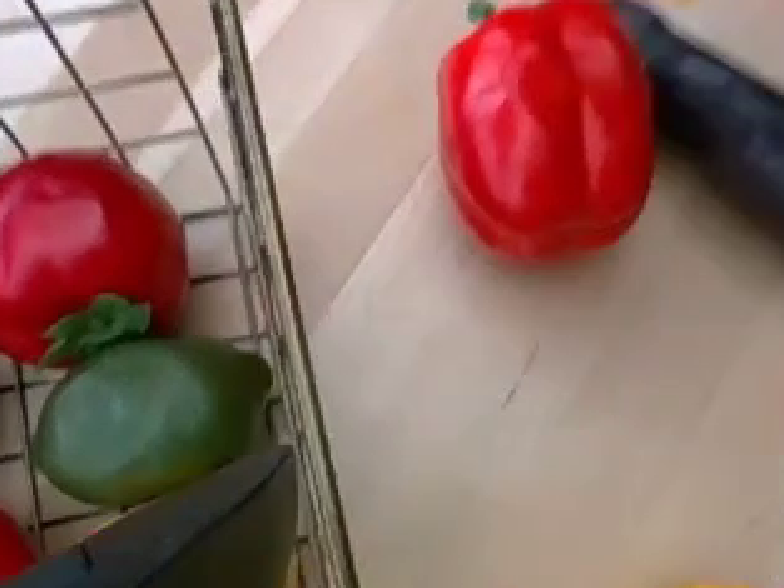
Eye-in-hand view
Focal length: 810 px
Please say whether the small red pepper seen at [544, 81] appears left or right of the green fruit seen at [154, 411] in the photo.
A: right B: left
A
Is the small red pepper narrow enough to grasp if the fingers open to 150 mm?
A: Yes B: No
A
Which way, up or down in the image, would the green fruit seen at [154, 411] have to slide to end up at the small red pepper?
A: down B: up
B
